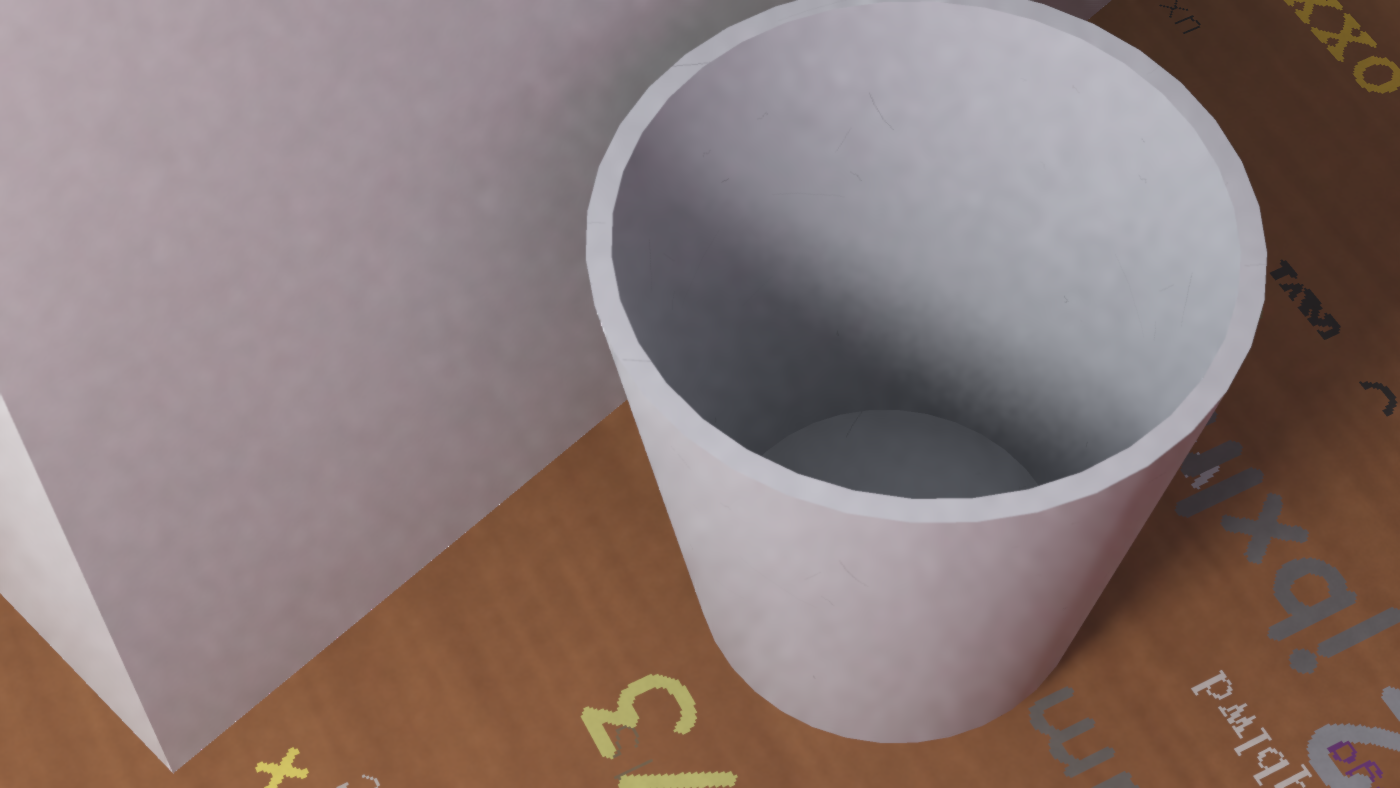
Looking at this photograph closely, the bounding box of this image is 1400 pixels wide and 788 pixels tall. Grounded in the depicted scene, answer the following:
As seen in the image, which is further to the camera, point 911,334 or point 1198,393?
point 911,334

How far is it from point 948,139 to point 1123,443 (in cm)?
4.7

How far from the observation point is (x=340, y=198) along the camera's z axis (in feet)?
0.909

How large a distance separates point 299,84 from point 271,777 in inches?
4.43

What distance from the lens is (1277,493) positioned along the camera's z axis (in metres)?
0.353

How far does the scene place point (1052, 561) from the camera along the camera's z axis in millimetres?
277

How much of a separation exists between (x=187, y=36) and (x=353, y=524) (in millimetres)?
100

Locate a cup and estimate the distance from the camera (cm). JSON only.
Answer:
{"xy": [917, 337], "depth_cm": 34.6}

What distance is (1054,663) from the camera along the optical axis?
0.331m

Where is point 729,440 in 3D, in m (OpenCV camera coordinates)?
(0.003, 0.005, 0.266)

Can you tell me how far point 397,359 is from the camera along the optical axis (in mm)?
308

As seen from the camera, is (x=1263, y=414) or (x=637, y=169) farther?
(x=1263, y=414)

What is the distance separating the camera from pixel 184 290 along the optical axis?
0.266 m

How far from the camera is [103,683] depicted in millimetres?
326

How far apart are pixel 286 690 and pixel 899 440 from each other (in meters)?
0.096

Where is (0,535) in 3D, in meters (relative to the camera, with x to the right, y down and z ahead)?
(-0.091, 0.018, 0.313)

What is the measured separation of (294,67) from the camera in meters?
0.256

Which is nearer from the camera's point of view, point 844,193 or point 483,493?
point 844,193
